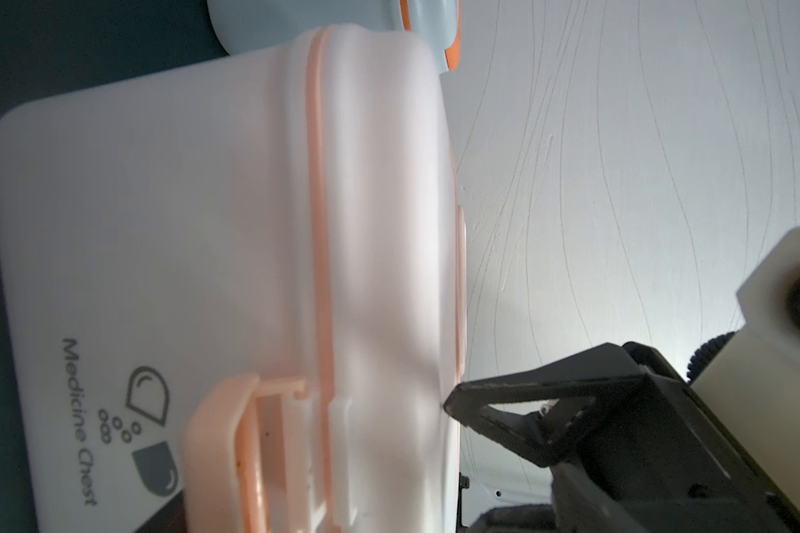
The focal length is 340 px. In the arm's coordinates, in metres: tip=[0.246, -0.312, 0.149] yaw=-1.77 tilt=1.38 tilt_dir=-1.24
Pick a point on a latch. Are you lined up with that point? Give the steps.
Latch: at (232, 462)
Where the gripper would land if it went straight down: (159, 463)
Error right in the image ~ -0.035 m, after correcting for the viewing angle (in raw pixels, the point is right of the landing spot)
Error up in the image ~ 0.018 m
Image right, in the arm's axes = (cos(yaw), sin(yaw)) = (cos(-1.77), sin(-1.77)) = (-0.198, -0.980)
Image up, in the arm's axes = (-sin(yaw), cos(yaw)) = (0.980, -0.198)
Move = error right * image right + error up * image up = -0.035 * (-0.198, -0.980) + 0.018 * (0.980, -0.198) = (0.025, 0.031) m
Target = tip + move = (0.246, -0.312) + (0.025, 0.031) = (0.271, -0.281) m
Distance to move = sqrt(0.025**2 + 0.031**2) = 0.040 m
Lined up (within 0.02 m)? 0.040 >= 0.02, so no
